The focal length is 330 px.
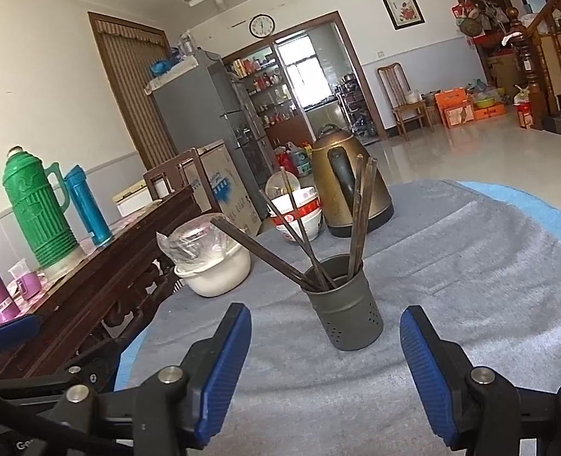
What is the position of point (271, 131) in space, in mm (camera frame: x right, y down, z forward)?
(-151, -1357, 4541)

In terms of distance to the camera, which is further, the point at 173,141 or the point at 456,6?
the point at 456,6

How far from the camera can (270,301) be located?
59.5 centimetres

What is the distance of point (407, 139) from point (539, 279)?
4032 millimetres

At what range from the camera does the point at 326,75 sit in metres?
4.55

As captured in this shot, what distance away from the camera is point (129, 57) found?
9.017 ft

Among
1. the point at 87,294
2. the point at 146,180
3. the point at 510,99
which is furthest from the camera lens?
the point at 510,99

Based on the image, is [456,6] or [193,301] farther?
[456,6]

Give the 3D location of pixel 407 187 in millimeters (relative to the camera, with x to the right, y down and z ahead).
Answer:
(325, -106, 810)

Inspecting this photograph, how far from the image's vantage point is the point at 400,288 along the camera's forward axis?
18.09 inches

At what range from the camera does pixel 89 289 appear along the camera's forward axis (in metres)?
0.63

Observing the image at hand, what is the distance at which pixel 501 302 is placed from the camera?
33.4 cm

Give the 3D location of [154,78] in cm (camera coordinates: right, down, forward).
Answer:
(-134.7, -152.0, 302.4)

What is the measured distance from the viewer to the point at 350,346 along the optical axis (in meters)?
0.39

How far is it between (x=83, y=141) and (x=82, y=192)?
4.999 ft

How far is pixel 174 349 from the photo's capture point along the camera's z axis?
57.6 cm

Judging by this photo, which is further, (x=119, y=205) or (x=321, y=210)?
(x=119, y=205)

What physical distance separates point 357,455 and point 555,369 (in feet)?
0.69

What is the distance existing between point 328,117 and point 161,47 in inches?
104.80

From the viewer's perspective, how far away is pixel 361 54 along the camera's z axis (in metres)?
4.14

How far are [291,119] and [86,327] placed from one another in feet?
14.35

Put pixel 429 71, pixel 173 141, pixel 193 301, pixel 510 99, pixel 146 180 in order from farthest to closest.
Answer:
pixel 429 71, pixel 510 99, pixel 173 141, pixel 146 180, pixel 193 301

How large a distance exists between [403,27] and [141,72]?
3535mm
